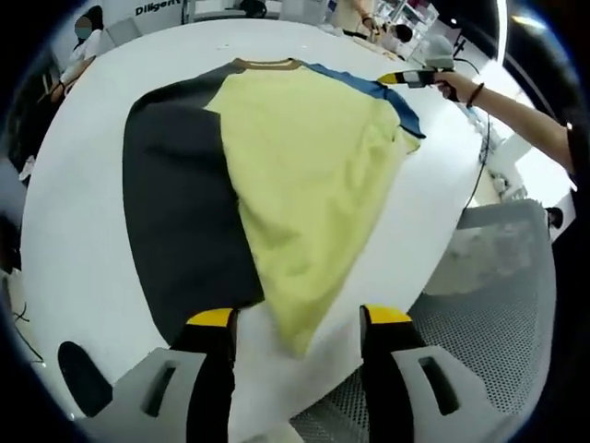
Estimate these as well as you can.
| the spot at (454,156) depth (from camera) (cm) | 36.8 |
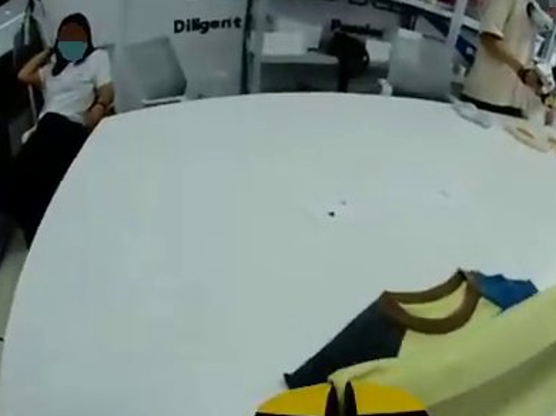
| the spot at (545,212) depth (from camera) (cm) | 45.9 |
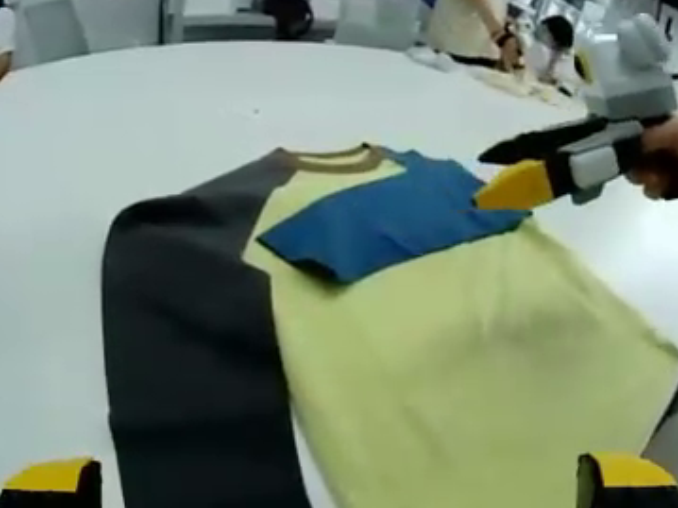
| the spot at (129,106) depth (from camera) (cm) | 50.7 |
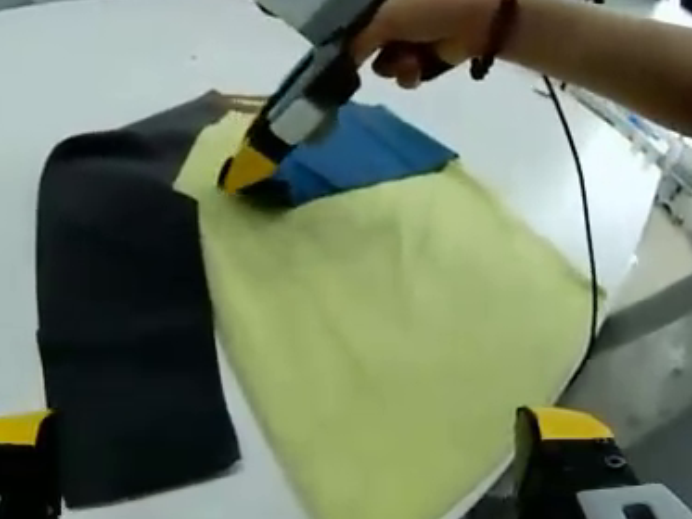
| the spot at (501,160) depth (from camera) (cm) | 53.8 |
